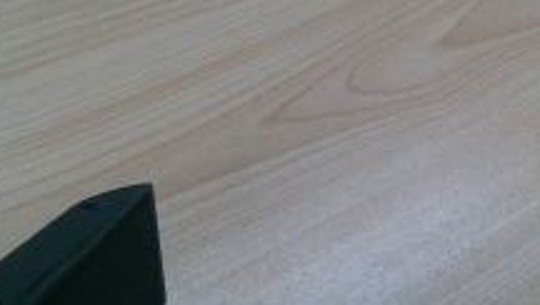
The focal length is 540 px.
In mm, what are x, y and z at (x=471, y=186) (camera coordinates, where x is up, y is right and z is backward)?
(-13, 75, -193)

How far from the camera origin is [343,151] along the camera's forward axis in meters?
0.204

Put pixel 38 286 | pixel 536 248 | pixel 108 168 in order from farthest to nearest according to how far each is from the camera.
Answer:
pixel 108 168 → pixel 536 248 → pixel 38 286

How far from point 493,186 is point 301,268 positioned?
79mm

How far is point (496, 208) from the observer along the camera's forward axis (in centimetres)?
18.8

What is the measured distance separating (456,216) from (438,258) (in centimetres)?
1.9

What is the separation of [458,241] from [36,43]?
0.184 m

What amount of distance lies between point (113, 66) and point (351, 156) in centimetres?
10.3

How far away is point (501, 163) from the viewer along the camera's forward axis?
199 millimetres

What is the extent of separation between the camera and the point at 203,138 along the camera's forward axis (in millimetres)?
208

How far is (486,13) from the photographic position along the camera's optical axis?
24.8 centimetres

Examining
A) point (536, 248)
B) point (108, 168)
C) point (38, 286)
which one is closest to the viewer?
point (38, 286)

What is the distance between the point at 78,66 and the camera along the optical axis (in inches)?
9.07

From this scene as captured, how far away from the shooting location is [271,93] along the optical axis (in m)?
0.221

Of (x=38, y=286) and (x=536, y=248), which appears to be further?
(x=536, y=248)

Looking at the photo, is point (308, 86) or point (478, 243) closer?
point (478, 243)

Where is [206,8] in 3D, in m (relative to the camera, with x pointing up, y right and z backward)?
(0.064, -0.027, -0.250)

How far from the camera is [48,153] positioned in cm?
20.6

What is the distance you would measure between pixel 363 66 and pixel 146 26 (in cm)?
9.4

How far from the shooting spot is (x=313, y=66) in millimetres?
229

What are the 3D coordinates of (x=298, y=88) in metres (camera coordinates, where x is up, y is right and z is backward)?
(0.026, 0.012, -0.222)
